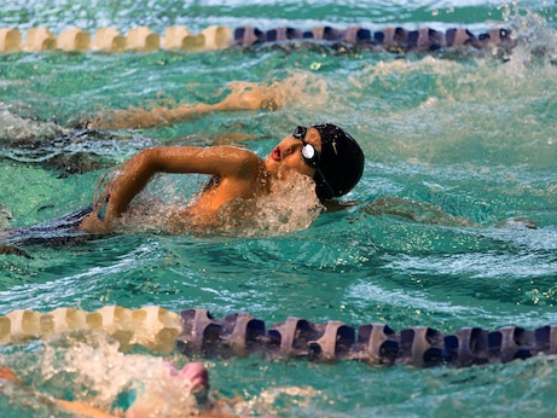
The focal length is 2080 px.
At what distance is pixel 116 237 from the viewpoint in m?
7.85

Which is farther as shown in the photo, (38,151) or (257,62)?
(257,62)

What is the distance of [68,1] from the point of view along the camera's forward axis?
52.0 feet

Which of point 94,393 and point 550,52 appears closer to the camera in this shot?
point 94,393

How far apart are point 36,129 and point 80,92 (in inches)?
78.0

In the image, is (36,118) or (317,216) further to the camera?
(36,118)

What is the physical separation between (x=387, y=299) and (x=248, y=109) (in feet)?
12.8

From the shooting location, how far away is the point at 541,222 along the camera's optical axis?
8480 mm

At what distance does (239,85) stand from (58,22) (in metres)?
3.85

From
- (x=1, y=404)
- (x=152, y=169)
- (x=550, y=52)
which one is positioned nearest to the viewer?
(x=1, y=404)

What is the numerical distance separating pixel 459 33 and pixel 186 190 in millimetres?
4795

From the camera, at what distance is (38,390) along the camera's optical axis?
5610 mm

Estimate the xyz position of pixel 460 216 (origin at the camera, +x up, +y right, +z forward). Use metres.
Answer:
(-0.03, 0.76, 8.63)

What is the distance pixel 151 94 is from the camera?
38.2 feet

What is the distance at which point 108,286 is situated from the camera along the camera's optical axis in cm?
723

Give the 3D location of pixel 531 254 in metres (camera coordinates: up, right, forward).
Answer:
(-0.17, 0.95, 7.77)

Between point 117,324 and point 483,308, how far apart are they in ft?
4.36

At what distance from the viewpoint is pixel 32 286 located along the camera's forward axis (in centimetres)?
731

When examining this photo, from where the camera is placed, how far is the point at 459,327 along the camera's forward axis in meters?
6.70

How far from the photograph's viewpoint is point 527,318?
685cm

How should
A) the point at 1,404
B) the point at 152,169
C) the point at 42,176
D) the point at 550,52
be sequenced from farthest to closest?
the point at 550,52, the point at 42,176, the point at 152,169, the point at 1,404

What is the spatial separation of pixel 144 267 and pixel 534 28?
562cm

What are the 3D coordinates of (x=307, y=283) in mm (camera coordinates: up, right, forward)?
(-263, 103, 7356)
